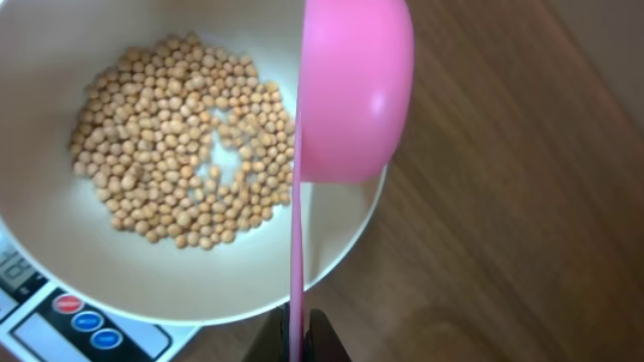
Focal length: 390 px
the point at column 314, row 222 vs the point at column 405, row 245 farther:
The point at column 405, row 245.
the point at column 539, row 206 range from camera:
34.8 cm.
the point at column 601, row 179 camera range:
37.7 cm.
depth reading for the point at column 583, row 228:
36.4 cm.
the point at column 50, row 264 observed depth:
13.6 cm.
